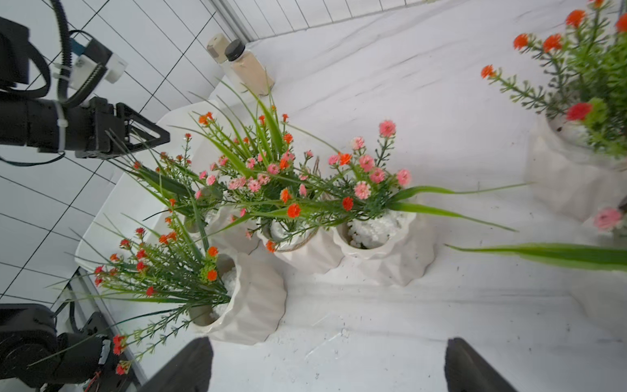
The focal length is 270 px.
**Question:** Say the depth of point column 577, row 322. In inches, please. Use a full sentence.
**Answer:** Point column 577, row 322 lies at roughly 7.7 inches from the camera.

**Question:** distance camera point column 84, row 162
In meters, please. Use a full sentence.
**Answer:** Point column 84, row 162 appears at a camera distance of 0.644 meters.

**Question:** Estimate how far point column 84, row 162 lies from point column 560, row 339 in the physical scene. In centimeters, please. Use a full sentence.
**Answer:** The direct distance between point column 560, row 339 and point column 84, row 162 works out to 85.2 centimeters.

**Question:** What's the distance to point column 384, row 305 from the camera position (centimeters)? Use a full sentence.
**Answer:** In this image, the depth of point column 384, row 305 is roughly 27.6 centimeters.

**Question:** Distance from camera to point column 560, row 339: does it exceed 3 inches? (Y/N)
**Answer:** Y

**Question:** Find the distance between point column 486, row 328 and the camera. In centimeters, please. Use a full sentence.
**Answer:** The camera is separated from point column 486, row 328 by 22.2 centimeters.

